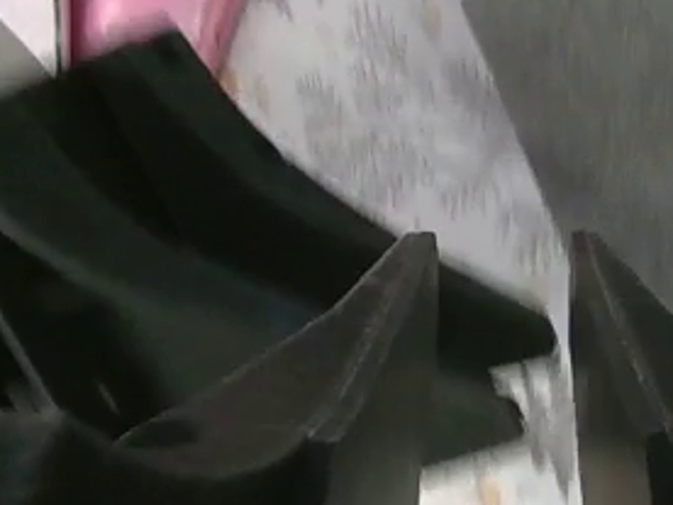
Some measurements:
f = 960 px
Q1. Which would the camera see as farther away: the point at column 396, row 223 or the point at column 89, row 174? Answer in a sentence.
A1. It would be the point at column 396, row 223.

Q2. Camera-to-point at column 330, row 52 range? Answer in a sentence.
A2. I'd estimate 37.8cm.

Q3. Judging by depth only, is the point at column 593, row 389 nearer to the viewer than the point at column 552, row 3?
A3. Yes

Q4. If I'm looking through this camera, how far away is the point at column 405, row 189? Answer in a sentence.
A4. The depth is 36.1cm.

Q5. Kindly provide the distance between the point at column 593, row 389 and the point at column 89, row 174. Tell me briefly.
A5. Looks like 12.5cm.

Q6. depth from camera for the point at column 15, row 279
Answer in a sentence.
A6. It's about 19.0cm away.

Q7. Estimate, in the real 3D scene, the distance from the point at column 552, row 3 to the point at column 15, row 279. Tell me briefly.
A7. About 17.0cm.

